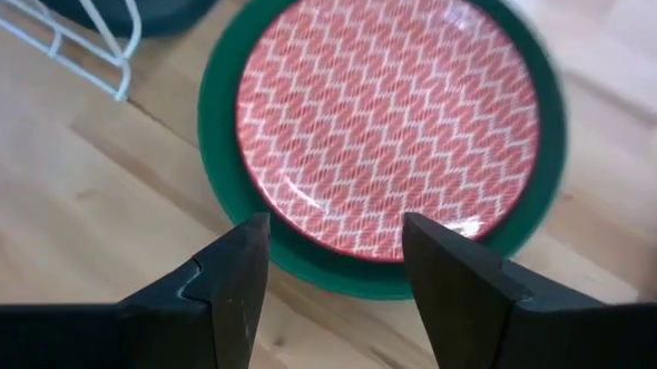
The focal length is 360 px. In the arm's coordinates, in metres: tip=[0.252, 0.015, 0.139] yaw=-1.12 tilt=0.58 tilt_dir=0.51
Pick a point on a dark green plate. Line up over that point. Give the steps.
Dark green plate: pixel (223, 113)
Going straight down, the gripper lands at: (338, 236)
Offset right in the picture ≈ -0.079 m
Offset up in the picture ≈ 0.085 m
Picture right, in the arm's axes = (cos(yaw), sin(yaw)) = (cos(-1.12), sin(-1.12)) = (0.436, -0.900)
Picture up, in the arm's axes = (-sin(yaw), cos(yaw)) = (0.900, 0.436)
Move = offset right × picture right + offset up × picture up = -0.079 × (0.436, -0.900) + 0.085 × (0.900, 0.436) = (0.042, 0.108) m
New position = tip + move = (0.252, 0.015) + (0.042, 0.108) = (0.294, 0.123) m
Length of the move = √(0.042² + 0.108²) = 0.116 m
Already lined up (within 0.02 m)? 0.116 ≥ 0.02, so no
